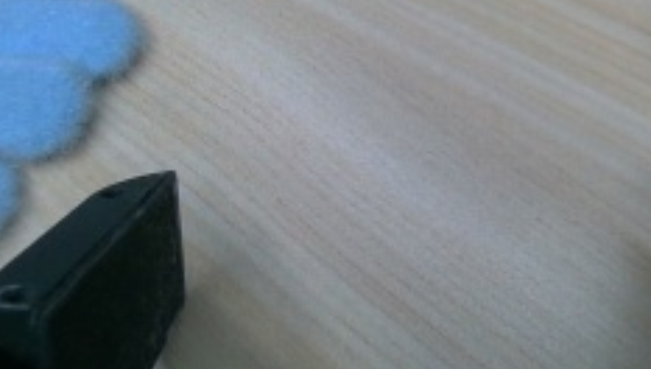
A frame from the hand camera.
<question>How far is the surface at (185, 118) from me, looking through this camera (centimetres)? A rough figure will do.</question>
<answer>12 centimetres.</answer>
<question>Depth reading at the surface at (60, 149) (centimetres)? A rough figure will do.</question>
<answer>12 centimetres.</answer>
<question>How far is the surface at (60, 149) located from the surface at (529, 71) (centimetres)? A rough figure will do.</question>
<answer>9 centimetres.</answer>
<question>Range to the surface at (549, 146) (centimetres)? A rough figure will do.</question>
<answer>11 centimetres.</answer>
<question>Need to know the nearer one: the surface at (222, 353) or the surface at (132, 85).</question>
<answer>The surface at (222, 353).</answer>
